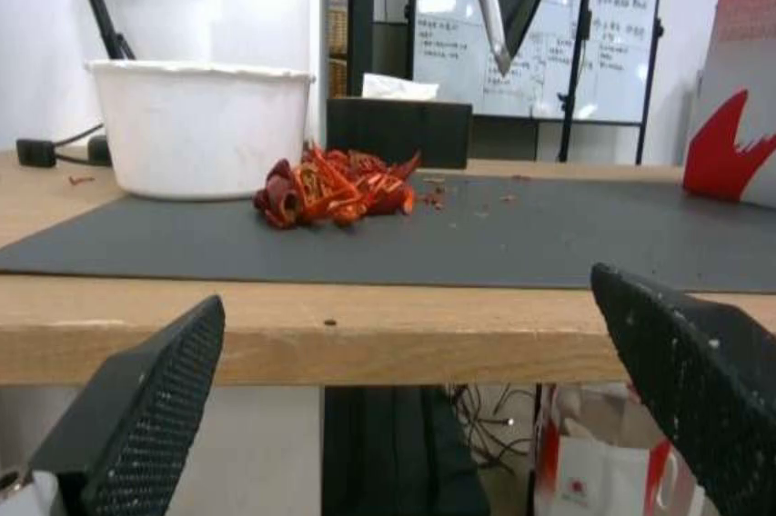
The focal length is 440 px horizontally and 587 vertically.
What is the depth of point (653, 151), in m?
2.816
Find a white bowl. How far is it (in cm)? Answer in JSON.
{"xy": [196, 130], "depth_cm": 37.2}
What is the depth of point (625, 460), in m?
0.953
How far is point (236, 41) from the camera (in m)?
0.782
